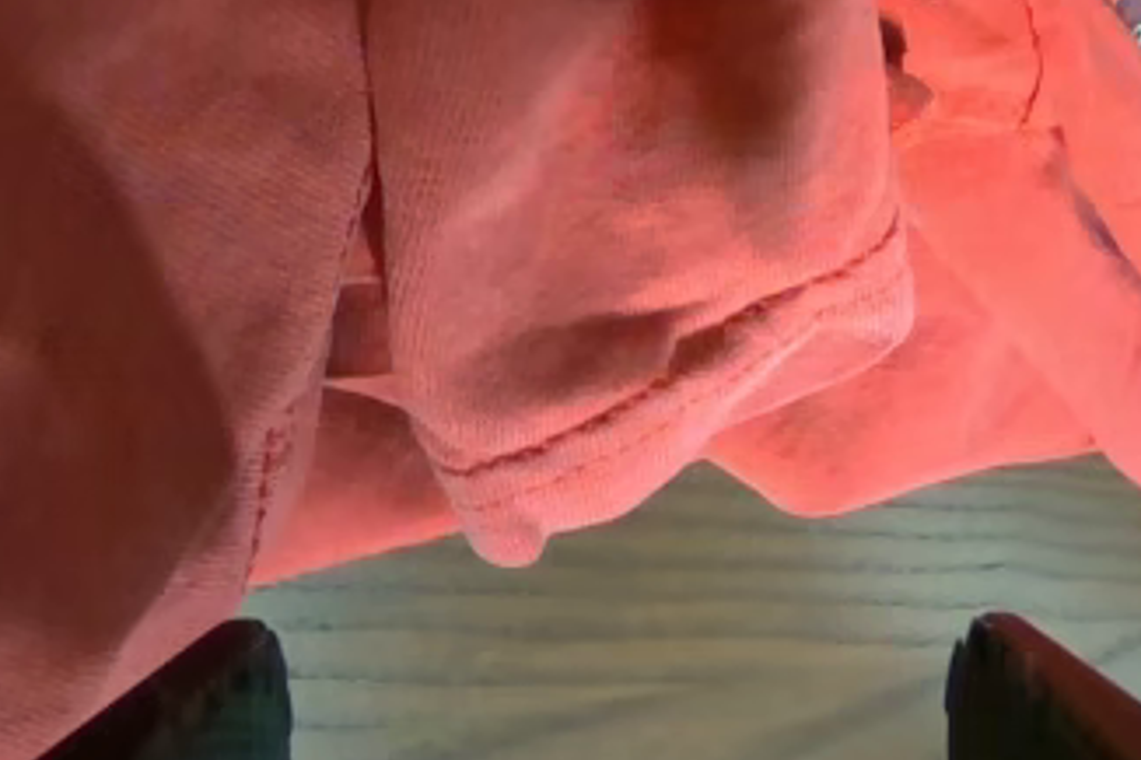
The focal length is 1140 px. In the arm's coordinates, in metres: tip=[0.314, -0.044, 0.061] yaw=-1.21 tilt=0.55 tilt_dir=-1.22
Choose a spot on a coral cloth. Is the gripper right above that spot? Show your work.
Coral cloth: at (467, 110)
Spot straight below the gripper: (368, 371)
Gap right in the image: about 0.011 m
Gap up in the image: about 0.033 m
Image right, in the arm's axes = (cos(yaw), sin(yaw)) = (cos(-1.21), sin(-1.21)) = (0.353, -0.936)
Image up, in the arm's axes = (-sin(yaw), cos(yaw)) = (0.936, 0.353)
Move = gap right * image right + gap up * image up = 0.011 * (0.353, -0.936) + 0.033 * (0.936, 0.353) = (0.035, 0.001) m
Target = tip + move = (0.314, -0.044) + (0.035, 0.001) = (0.349, -0.043) m
Distance to move = sqrt(0.035^2 + 0.001^2) = 0.035 m
Lined up (within 0.02 m)? 0.035 >= 0.02, so no
